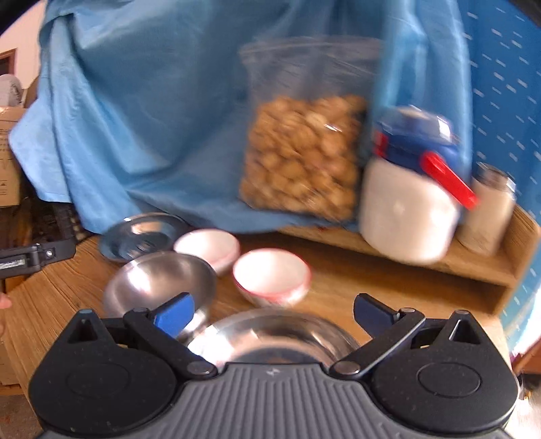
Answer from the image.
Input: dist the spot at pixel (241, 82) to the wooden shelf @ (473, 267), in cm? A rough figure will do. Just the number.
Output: 42
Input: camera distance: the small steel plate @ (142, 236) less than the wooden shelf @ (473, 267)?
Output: Nope
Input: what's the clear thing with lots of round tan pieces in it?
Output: a plastic bag of snacks
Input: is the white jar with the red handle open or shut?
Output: shut
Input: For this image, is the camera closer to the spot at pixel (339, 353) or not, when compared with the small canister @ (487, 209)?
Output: Yep
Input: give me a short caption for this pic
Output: Bowls and containers on a wooden table
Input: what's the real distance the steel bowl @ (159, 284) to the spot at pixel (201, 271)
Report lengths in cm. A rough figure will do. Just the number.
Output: 5
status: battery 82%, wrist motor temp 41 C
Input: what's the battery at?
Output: 82%
